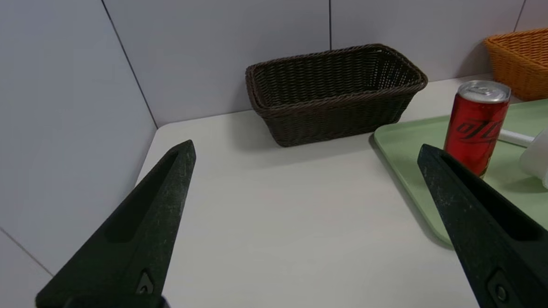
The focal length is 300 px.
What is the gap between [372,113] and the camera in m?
0.51

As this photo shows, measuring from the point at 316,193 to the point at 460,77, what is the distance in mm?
495

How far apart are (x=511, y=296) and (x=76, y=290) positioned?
0.10 meters

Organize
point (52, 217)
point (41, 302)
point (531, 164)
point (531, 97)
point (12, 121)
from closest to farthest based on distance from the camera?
point (41, 302) < point (12, 121) < point (52, 217) < point (531, 164) < point (531, 97)

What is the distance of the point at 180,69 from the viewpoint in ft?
2.04

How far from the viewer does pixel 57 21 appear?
0.41m

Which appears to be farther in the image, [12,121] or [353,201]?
[353,201]

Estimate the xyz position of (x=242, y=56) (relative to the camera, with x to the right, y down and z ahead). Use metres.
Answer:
(-0.064, -0.197, 0.617)

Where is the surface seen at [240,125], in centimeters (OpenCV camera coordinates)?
(-6.9, -5.9, 64.0)

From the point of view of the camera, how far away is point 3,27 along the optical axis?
0.33m

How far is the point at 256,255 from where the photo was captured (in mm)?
382

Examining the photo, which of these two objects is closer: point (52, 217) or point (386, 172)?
point (52, 217)

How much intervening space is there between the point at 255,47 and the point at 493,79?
0.53 m

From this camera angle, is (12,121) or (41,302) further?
(12,121)

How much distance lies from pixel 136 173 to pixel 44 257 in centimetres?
25.2

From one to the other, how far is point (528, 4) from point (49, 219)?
0.90 metres

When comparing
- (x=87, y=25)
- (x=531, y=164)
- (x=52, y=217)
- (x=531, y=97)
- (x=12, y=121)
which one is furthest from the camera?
(x=531, y=97)

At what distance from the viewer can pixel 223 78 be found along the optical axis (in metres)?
0.64

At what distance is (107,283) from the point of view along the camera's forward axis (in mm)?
64

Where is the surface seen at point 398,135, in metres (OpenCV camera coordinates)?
(0.224, -0.033, 0.533)

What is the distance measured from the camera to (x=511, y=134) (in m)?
0.47

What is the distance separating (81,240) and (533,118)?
0.74 m

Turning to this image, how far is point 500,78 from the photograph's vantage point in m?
0.62
